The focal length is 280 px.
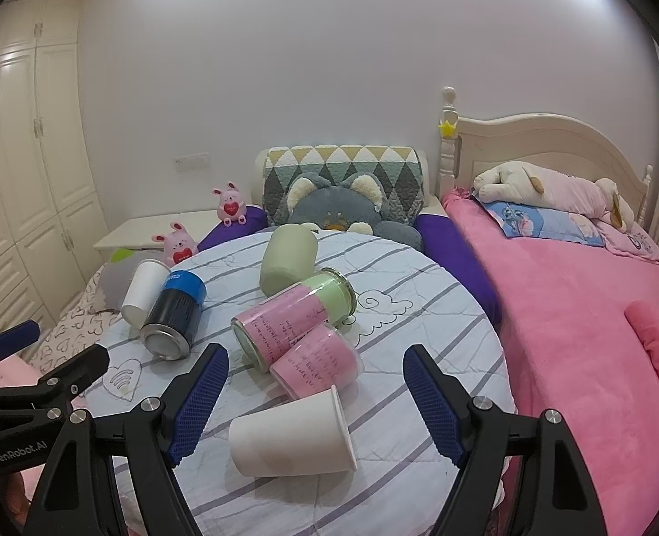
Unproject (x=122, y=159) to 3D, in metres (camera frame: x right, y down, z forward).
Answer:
(-1.310, -0.714, 1.305)

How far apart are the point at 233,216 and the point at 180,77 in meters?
0.904

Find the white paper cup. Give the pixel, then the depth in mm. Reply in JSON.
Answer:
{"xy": [293, 436], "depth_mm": 164}

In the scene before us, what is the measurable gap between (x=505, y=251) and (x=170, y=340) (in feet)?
2.973

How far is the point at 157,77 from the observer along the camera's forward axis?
102.3cm

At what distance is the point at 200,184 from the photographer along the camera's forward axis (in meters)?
1.371

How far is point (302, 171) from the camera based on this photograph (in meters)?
1.086

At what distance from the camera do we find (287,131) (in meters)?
1.180

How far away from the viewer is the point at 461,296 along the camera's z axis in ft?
1.217

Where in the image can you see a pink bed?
[580,292]

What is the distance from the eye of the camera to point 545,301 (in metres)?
0.556

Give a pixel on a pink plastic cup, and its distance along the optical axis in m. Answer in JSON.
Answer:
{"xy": [315, 364], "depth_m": 0.229}

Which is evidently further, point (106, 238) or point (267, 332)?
point (106, 238)

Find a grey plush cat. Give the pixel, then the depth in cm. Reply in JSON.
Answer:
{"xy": [338, 211], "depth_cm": 97.6}

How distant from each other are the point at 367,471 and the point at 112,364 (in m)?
0.329

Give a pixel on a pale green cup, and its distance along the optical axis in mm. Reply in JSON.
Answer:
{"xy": [288, 261], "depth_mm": 366}

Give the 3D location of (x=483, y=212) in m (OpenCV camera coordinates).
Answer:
(0.643, -0.235, 1.011)

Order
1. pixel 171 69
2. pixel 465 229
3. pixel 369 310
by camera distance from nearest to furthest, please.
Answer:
pixel 369 310 < pixel 465 229 < pixel 171 69

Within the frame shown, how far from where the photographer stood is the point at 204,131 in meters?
1.202

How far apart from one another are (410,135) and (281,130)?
59.3 cm

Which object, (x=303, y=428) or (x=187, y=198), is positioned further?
(x=187, y=198)

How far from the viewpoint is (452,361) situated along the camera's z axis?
27.4 cm
